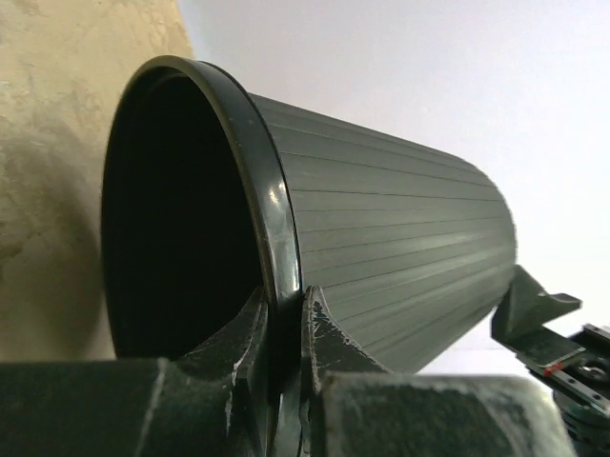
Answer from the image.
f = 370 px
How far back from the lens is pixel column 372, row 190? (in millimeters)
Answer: 172 mm
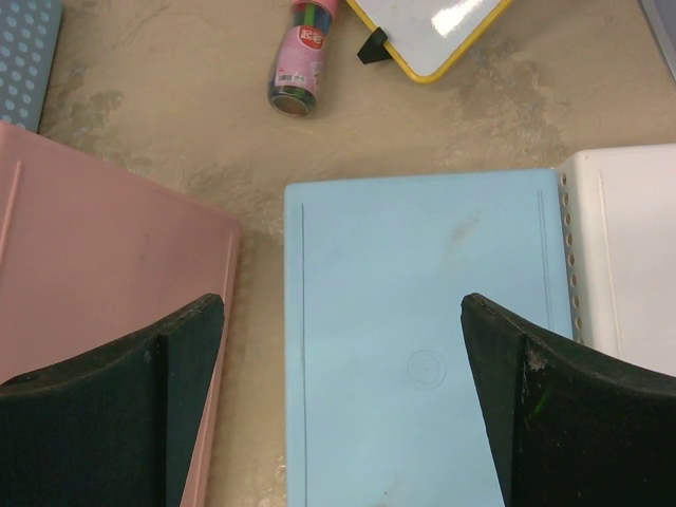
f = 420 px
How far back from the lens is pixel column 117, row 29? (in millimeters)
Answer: 433 mm
